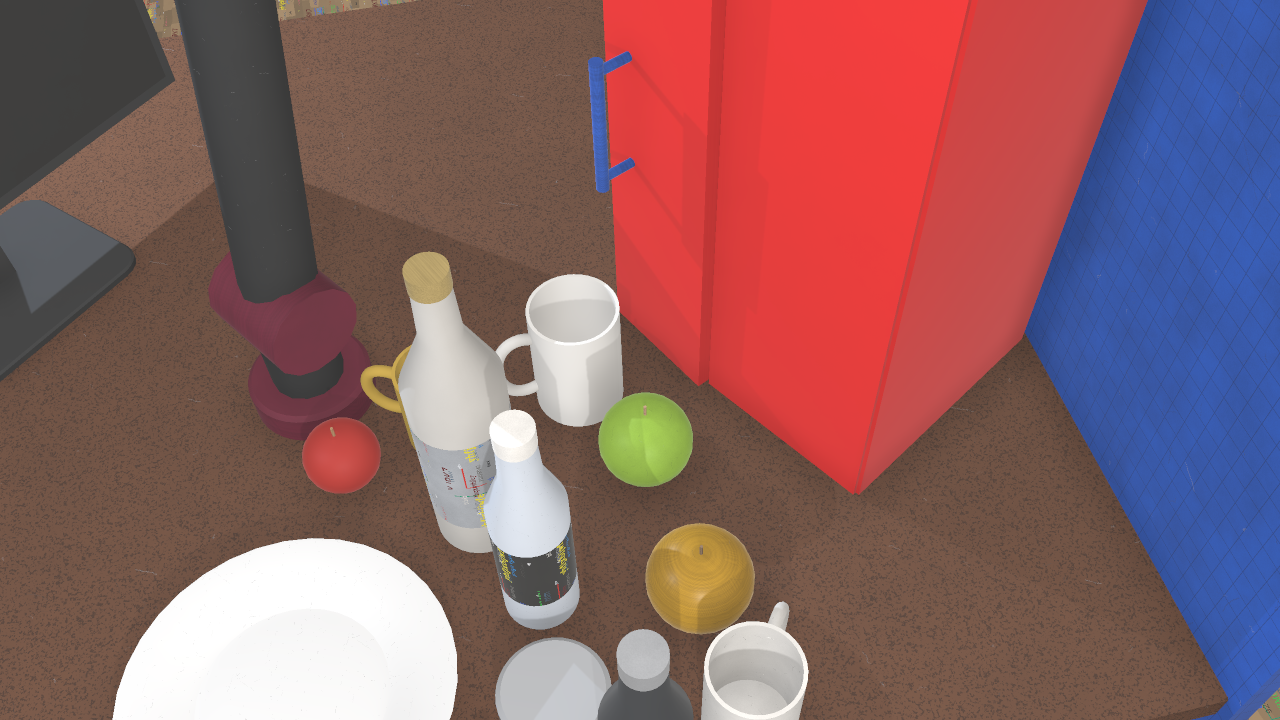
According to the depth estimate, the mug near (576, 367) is 979 mm from the camera.
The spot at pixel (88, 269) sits 1160 mm from the camera.
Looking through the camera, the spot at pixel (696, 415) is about 1050 mm away.
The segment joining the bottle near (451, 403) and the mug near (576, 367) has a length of 182 mm.
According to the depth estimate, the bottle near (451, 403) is 816 mm from the camera.
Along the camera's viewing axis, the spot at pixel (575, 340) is 1069 mm out.
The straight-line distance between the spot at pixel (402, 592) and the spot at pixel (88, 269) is 502 mm.
